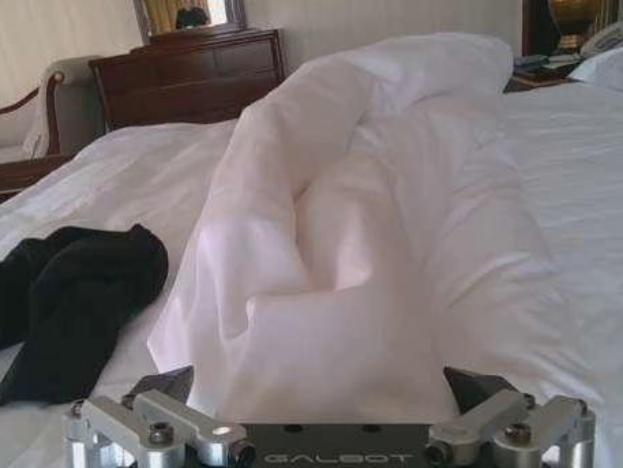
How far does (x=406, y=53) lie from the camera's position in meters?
0.664

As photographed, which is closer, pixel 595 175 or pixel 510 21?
pixel 595 175

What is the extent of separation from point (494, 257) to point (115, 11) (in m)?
3.685

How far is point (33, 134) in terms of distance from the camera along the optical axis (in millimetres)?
3294

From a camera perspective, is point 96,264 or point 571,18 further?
point 571,18

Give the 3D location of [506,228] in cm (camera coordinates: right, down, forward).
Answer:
(19.4, -0.5, 53.9)

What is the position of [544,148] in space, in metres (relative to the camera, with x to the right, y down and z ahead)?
(0.508, -0.187, 1.187)

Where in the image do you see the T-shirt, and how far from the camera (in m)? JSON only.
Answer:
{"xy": [49, 299], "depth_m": 0.559}

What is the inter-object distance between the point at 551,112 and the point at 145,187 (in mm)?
1096

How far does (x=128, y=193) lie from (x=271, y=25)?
2.787 metres

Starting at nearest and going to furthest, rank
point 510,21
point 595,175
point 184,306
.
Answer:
point 184,306, point 595,175, point 510,21

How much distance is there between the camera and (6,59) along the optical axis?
3.652 metres

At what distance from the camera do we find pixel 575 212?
0.832 m

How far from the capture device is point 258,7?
11.576ft

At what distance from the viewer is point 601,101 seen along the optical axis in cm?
151.9

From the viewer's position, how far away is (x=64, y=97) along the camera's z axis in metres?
3.100

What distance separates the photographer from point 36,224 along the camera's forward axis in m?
0.976

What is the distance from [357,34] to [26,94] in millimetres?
2347
